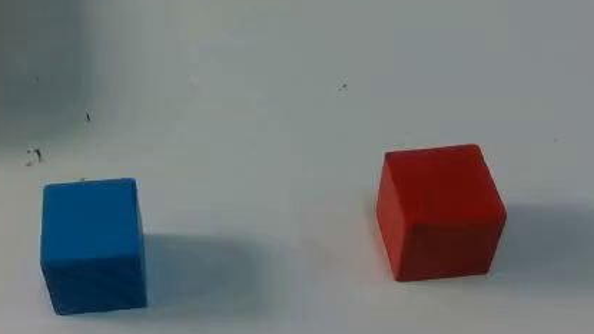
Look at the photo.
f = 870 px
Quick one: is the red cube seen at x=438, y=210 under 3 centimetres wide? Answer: nope
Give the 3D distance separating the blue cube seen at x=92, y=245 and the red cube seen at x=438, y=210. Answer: approx. 17.3 centimetres
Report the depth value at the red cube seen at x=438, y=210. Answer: approx. 43.2 centimetres
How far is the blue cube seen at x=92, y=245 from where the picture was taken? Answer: approx. 43.5 centimetres
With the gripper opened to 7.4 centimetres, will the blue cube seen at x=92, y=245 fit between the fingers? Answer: yep
